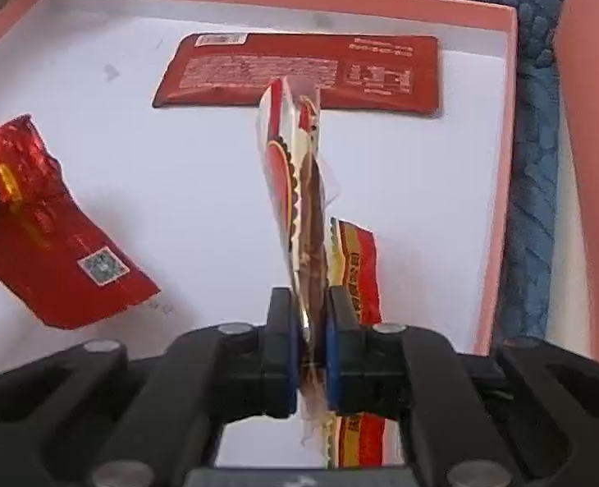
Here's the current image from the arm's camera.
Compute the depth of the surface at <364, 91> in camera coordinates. Roughly 297 mm.
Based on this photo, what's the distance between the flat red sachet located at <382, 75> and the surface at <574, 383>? Approximately 247 mm.
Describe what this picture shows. A black gripper holds a crumpled, partly clear wrapper above a white surface with pink edges, where several red packets and wrappers are lying.
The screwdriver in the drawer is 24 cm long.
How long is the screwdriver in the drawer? The screwdriver in the drawer is 24 cm long.
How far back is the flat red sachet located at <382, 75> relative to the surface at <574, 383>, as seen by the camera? The flat red sachet located at <382, 75> is farther by 221 mm.
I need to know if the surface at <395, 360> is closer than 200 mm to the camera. Yes
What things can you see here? I can see a black gripper, a crumpled clear wrapper, red packets and wrappers, a white surface with pink edges, and some blue fabric.
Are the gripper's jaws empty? No, they are holding a crumpled wrapper.
